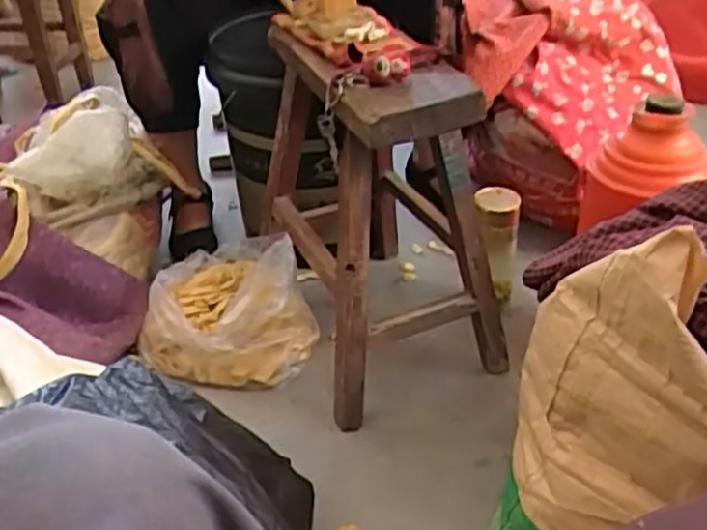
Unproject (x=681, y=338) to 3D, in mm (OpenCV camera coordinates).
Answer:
(250, 56, 577)

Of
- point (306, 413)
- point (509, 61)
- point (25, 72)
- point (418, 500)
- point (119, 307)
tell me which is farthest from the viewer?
point (25, 72)

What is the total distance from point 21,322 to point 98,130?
0.31 meters

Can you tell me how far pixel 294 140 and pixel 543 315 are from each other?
1.648 feet

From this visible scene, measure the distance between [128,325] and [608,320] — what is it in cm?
76.0

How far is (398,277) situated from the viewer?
1.31 meters

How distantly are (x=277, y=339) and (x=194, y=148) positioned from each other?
491 millimetres

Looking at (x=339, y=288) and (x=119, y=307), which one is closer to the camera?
(x=339, y=288)

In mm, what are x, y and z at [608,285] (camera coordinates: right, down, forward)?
(216, 18, 641)

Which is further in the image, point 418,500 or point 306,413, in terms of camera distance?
point 306,413

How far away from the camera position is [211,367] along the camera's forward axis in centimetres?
106.7

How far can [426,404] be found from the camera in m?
1.05

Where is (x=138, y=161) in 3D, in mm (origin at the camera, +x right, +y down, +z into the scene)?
(-354, -169, 1245)

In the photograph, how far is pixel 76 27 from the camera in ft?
6.66

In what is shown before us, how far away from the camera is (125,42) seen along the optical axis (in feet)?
3.82

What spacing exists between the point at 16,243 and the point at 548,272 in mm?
777

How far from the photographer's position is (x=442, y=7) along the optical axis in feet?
4.34

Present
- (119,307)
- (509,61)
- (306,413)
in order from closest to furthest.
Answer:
(306,413), (119,307), (509,61)

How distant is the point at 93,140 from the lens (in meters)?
1.15

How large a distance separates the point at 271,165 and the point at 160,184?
25.0 cm

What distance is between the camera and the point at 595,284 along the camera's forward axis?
0.66 metres

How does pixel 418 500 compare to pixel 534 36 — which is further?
pixel 534 36

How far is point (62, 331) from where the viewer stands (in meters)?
1.09
